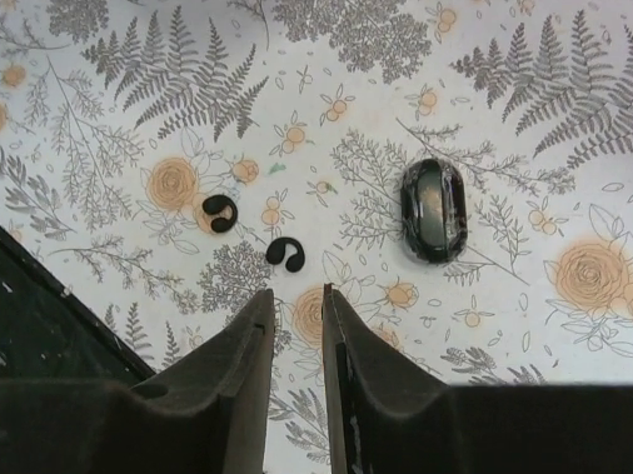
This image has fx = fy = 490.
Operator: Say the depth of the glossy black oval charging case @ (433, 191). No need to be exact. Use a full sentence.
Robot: In camera coordinates, the glossy black oval charging case @ (433, 191) has a depth of 30 centimetres.
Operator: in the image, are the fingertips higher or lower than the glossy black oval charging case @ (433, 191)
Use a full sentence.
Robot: The fingertips are lower in the image.
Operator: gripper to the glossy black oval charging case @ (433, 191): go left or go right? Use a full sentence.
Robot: With respect to the fingers, the glossy black oval charging case @ (433, 191) is located on the right.
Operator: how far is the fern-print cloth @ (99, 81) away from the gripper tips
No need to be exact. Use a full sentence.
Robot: The distance from the fingertips to the fern-print cloth @ (99, 81) is 32 centimetres.
